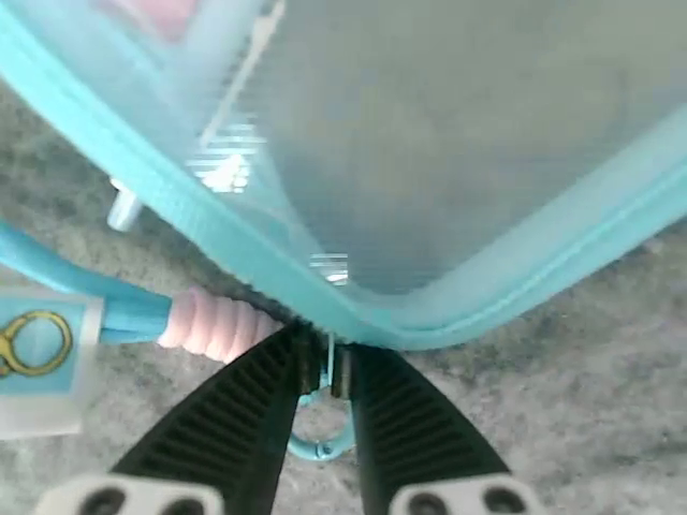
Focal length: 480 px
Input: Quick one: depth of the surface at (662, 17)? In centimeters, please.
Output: The surface at (662, 17) sits about 8.8 cm away.
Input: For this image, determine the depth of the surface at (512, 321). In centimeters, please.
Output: It's roughly 11.0 cm from the lens.
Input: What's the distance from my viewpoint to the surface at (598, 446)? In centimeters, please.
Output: Looks like 11.7 cm.
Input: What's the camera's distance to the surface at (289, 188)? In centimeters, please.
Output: Roughly 11.1 cm from the viewpoint.
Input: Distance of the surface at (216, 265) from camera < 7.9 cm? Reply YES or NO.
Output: NO
